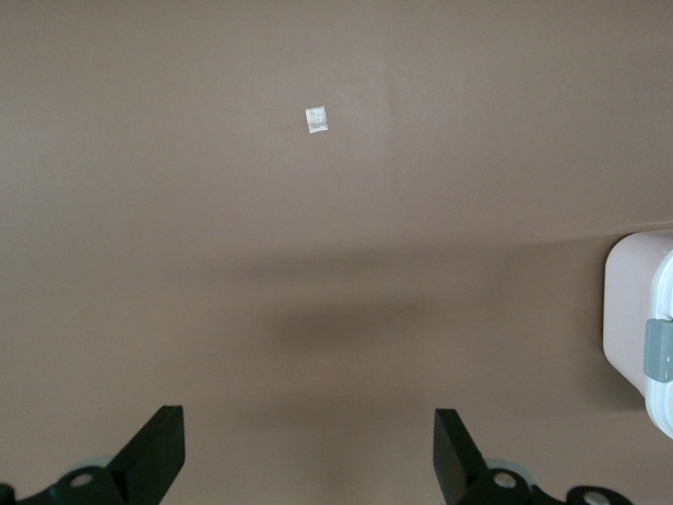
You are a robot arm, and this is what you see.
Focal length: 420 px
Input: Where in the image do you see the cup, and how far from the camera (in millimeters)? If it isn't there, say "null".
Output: null
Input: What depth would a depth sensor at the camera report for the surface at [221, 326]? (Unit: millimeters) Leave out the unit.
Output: 606
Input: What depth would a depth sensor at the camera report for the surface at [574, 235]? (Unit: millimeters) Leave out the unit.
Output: 566
